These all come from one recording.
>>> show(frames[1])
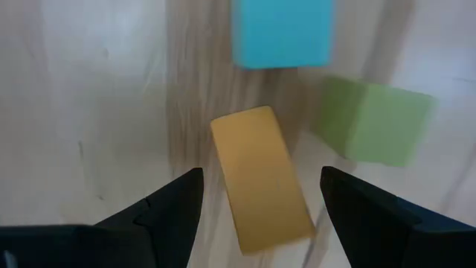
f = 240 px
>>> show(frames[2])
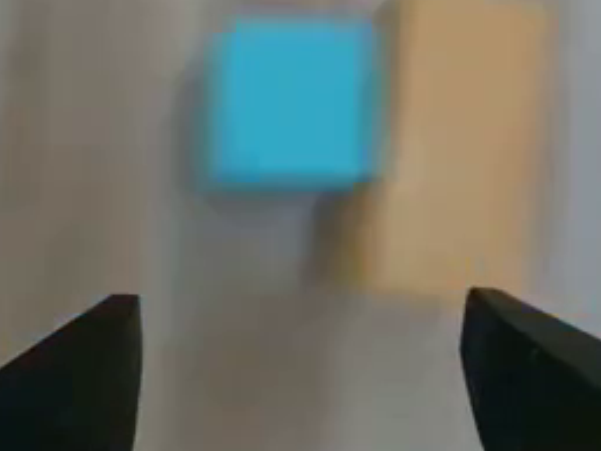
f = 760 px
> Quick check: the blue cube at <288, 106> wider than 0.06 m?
no
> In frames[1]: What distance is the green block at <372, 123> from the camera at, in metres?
approximately 0.090 m
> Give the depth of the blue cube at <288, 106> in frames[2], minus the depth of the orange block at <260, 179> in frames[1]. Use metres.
0.045 m
